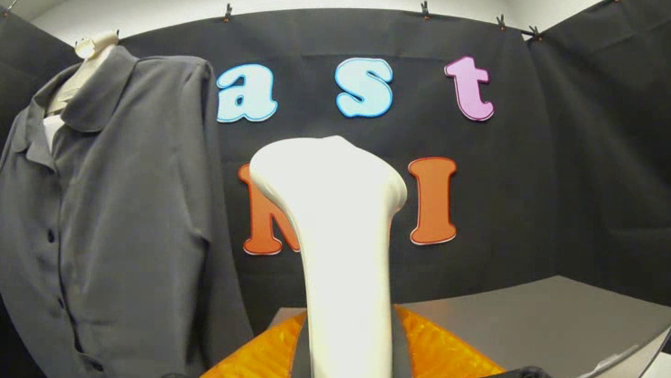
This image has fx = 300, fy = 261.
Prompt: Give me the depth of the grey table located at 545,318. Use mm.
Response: 292 mm

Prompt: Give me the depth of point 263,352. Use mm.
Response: 95 mm

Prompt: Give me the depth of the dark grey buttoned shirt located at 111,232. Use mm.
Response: 244 mm

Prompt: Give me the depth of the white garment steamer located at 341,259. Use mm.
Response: 122 mm

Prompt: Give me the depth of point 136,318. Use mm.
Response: 224 mm

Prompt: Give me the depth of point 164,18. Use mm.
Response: 1448 mm

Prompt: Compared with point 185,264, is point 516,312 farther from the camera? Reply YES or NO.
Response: YES

